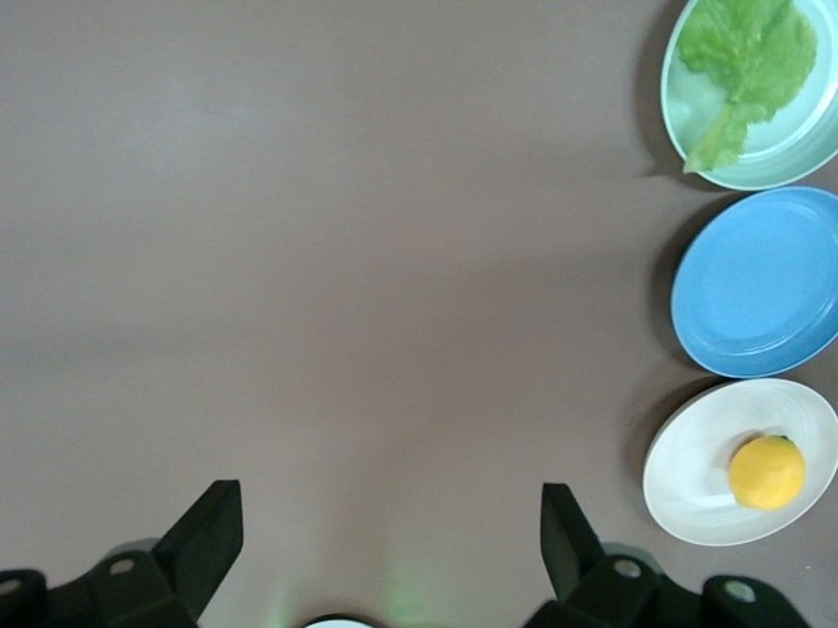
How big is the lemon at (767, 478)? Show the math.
Physical size ≈ 7.9 cm
Edges: (767, 436), (767, 509)
Apparent size = 509 - 436 = 73 px
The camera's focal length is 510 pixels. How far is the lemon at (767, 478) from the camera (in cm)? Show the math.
Distance from the camera = focal length × physical size / apparent size = 510 × 7.9 / 73 = 55.2 cm
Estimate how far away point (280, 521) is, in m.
0.600
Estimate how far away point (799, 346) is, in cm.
53.6
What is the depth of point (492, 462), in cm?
58.5
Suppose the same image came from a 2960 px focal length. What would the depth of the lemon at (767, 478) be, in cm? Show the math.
Distance from the camera = focal length × physical size / apparent size = 2960 × 7.9 / 73 = 320.3 cm
